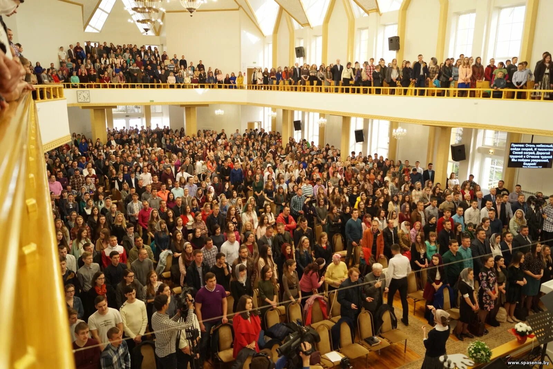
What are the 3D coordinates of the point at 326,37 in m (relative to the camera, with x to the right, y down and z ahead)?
(2.60, -7.60, 21.77)

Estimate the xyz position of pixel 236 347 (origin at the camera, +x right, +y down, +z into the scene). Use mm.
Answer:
(-509, 2058, 5316)

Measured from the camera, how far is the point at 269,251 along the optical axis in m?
6.49

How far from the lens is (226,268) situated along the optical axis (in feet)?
20.2

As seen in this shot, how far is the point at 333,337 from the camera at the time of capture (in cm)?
601

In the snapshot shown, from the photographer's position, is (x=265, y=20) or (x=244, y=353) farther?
(x=265, y=20)

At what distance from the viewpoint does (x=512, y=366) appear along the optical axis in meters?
5.58

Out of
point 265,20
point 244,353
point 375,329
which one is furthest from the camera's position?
point 265,20

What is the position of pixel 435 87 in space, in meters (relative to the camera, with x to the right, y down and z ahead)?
(4.77, -2.90, 12.62)

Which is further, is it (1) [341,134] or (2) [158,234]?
(1) [341,134]

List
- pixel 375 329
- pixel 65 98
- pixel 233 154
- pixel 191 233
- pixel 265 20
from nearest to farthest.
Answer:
pixel 375 329 → pixel 191 233 → pixel 65 98 → pixel 233 154 → pixel 265 20

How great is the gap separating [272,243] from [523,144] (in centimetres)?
752

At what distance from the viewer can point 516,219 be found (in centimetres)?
850

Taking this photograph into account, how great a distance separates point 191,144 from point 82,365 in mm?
13466

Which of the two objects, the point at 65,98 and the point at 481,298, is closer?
the point at 481,298

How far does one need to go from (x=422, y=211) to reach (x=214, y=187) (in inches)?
199

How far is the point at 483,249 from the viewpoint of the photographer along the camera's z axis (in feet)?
23.9

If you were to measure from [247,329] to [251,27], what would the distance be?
24504 mm

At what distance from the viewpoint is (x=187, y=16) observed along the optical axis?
26141 millimetres

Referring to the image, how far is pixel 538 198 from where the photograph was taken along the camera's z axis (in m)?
9.70

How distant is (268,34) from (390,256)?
2168 cm

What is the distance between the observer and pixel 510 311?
7.36 metres

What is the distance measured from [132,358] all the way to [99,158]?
1023 centimetres
